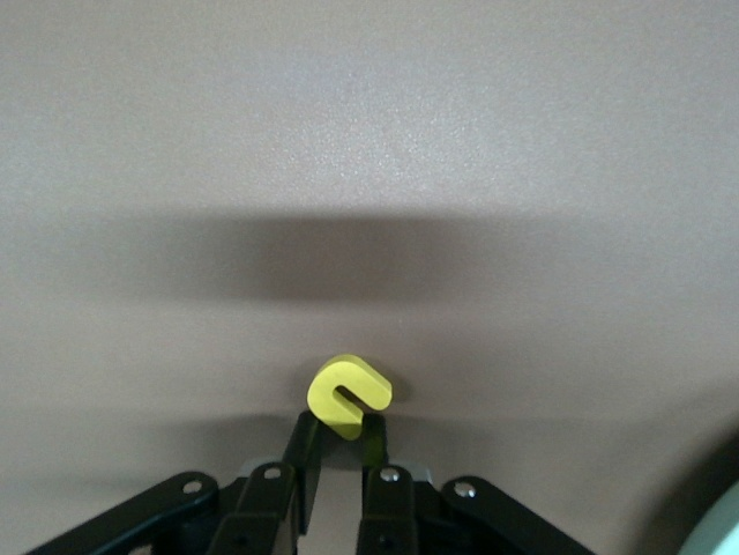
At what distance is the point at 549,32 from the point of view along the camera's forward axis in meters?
0.135

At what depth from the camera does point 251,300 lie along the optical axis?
0.151 meters

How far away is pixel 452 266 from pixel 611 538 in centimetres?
11.5

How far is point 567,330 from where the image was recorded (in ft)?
0.490

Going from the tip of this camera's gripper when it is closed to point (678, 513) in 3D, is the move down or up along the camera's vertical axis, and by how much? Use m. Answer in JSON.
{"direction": "down", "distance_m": 0.023}

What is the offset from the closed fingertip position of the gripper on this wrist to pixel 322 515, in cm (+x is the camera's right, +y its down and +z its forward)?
(-0.7, 2.7, -0.1)

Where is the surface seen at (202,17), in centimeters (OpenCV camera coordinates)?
(-5.3, -8.1, 13.7)

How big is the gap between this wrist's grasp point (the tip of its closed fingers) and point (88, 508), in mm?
99

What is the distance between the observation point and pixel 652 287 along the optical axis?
14.6cm

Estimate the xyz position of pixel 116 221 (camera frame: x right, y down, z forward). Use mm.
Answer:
(-86, -19, 148)

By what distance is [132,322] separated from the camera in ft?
0.504

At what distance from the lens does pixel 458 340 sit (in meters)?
0.151

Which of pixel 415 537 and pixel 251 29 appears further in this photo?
pixel 251 29

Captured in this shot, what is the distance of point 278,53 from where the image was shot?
0.138 m

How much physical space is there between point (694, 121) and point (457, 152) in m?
0.074

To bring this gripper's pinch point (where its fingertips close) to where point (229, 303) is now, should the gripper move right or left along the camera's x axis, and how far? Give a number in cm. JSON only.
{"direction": "left", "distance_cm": 3.8}

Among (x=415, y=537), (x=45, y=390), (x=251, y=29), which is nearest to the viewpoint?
(x=415, y=537)

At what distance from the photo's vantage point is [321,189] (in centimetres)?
14.4

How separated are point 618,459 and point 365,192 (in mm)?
127

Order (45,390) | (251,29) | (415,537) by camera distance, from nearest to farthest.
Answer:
(415,537), (251,29), (45,390)

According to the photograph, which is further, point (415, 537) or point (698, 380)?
point (698, 380)

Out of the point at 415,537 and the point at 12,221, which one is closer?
the point at 415,537

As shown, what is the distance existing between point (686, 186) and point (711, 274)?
30 mm

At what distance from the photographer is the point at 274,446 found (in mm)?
159

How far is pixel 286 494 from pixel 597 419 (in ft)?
0.357

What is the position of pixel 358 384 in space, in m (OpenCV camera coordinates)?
(-0.005, 0.034, 0.146)

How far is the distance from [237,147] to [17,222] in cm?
8.0
